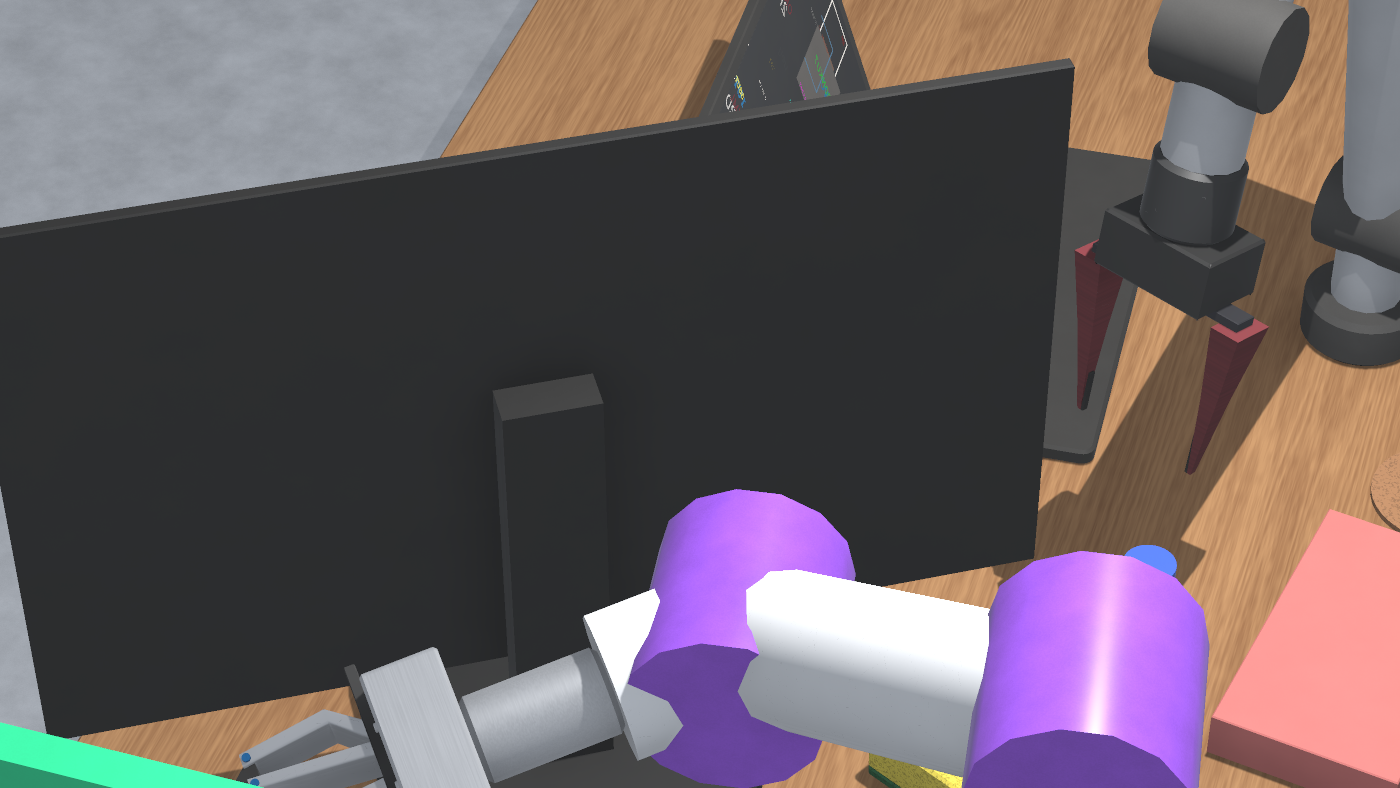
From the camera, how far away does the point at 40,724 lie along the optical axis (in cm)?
302.7

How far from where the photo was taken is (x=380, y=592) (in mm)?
1938

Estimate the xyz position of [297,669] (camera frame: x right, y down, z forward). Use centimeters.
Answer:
(-22.7, 15.5, 196.1)

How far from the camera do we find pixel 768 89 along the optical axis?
228.0 cm

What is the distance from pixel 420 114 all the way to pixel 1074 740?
7.517 feet

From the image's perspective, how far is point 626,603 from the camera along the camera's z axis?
5.694 ft

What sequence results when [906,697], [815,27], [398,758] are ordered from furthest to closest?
1. [815,27]
2. [398,758]
3. [906,697]

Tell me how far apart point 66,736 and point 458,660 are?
0.734 feet

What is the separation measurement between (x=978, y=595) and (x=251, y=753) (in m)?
0.571

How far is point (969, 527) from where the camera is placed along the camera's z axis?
2.024m

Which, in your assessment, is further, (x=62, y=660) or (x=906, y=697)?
(x=62, y=660)

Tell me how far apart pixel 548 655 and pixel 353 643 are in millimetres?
110

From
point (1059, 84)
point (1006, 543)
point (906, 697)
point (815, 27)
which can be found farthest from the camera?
point (815, 27)

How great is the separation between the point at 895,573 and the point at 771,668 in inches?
14.78

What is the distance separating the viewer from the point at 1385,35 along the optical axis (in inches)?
82.57

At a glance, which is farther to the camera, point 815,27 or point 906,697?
point 815,27

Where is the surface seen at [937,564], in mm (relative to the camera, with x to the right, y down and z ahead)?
(139, 100, 2037)

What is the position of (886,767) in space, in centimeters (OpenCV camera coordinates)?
(10.8, 21.6, 201.1)

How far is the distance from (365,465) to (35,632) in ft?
0.668

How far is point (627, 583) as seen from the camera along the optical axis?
6.504ft

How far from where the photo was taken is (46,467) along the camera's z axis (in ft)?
5.964

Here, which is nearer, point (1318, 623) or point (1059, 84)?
point (1059, 84)

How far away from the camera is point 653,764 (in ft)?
6.632
